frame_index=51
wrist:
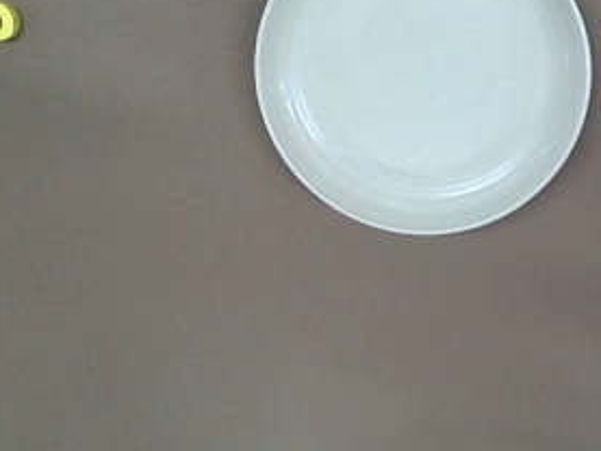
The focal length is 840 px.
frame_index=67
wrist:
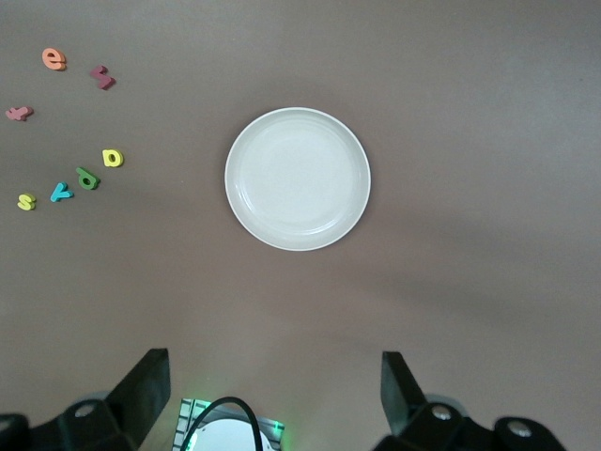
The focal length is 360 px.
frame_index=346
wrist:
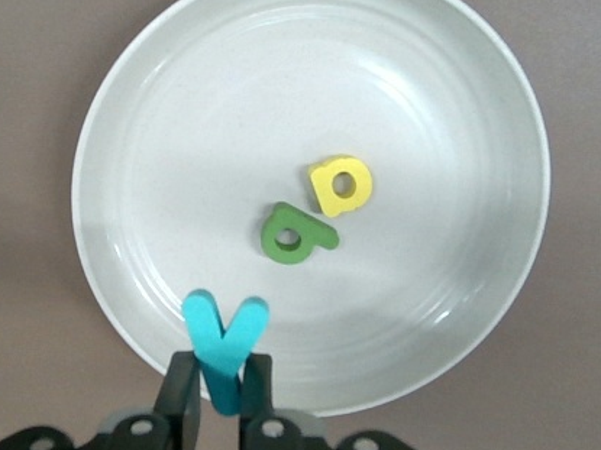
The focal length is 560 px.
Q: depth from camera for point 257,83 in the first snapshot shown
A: 50.8 centimeters from the camera.
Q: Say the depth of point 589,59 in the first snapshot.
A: Its depth is about 45.9 centimeters.
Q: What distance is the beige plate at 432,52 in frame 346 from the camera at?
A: That's 23.1 centimeters.
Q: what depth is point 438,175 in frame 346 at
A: Roughly 25.5 centimeters.
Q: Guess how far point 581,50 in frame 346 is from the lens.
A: 25.0 centimeters or so.
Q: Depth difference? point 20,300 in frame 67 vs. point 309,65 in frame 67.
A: Roughly 15.1 centimeters.
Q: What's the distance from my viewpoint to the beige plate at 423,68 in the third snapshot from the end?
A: Roughly 50.3 centimeters from the viewpoint.
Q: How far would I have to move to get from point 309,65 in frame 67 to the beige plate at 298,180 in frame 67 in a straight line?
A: That's roughly 15.0 centimeters.
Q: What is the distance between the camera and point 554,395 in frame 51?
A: It's 57.2 centimeters away.
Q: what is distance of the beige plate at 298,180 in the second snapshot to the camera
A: It's 51.3 centimeters away.
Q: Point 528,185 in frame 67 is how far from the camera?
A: Roughly 49.7 centimeters from the viewpoint.
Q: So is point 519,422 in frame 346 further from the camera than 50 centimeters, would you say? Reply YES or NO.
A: NO.
